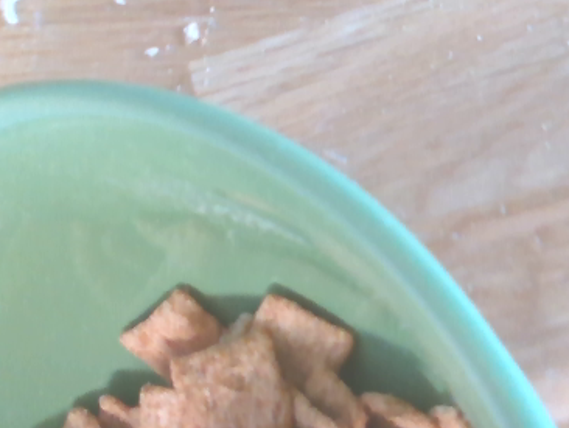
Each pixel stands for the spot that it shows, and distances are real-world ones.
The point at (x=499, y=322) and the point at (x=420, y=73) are 0.057 meters apart.
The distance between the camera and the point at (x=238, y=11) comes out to 0.214 meters.
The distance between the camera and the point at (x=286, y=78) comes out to 0.212 meters.
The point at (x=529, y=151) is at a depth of 0.201 meters.
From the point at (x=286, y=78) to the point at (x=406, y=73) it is 0.027 meters.
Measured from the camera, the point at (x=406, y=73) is 0.207 meters away.
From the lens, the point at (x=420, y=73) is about 0.206 meters away.
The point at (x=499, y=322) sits 0.202 meters from the camera.
